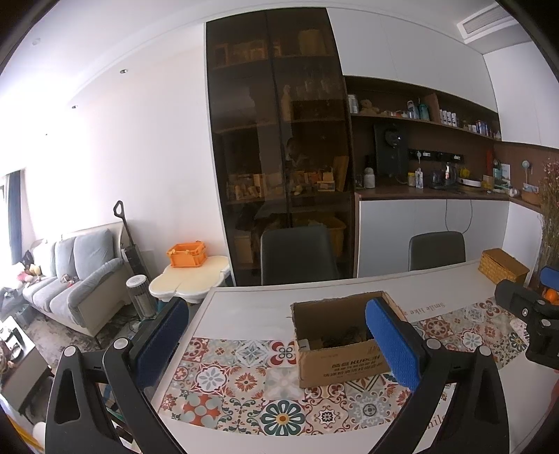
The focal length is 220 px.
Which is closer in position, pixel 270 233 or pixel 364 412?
pixel 364 412

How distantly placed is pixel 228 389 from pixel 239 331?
0.21 m

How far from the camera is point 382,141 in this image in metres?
1.32

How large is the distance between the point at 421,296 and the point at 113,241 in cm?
242.8

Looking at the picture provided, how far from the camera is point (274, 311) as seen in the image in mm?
682

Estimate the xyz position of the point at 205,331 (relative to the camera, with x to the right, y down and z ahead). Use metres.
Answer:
(-0.227, 0.296, 0.604)

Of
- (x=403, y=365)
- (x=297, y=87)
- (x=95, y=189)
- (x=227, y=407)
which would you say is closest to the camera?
(x=403, y=365)

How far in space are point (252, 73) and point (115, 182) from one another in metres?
1.66

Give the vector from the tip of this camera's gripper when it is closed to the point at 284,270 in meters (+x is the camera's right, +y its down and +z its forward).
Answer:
(0.036, 0.136, 0.975)

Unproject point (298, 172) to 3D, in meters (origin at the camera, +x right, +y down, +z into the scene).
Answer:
(0.129, -0.400, 1.282)

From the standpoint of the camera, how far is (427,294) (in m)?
0.62

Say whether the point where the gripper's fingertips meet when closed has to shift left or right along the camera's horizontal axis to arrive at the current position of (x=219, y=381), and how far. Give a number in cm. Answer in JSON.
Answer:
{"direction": "left", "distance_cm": 14.2}

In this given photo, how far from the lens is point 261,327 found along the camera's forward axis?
0.61 metres

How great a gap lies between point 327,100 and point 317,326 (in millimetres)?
1225

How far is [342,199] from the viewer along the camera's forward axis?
4.409 feet

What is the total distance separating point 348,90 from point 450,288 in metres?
1.41

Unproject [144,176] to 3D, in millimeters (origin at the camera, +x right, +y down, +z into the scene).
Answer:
(-1203, -550, 1625)

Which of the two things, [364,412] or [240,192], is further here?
[240,192]

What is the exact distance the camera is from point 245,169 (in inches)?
50.23

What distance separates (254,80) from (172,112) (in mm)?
861

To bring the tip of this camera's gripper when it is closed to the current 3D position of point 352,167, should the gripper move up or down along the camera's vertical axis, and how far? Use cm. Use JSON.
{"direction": "up", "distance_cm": 45.4}

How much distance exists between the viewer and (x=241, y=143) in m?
1.21

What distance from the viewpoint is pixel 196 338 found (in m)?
0.57

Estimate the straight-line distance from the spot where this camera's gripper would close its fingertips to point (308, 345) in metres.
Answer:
0.40

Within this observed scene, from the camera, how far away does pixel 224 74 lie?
3.362 feet

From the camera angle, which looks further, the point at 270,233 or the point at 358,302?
the point at 270,233

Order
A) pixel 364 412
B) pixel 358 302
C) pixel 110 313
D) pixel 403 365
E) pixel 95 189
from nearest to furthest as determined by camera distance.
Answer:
1. pixel 403 365
2. pixel 364 412
3. pixel 358 302
4. pixel 110 313
5. pixel 95 189
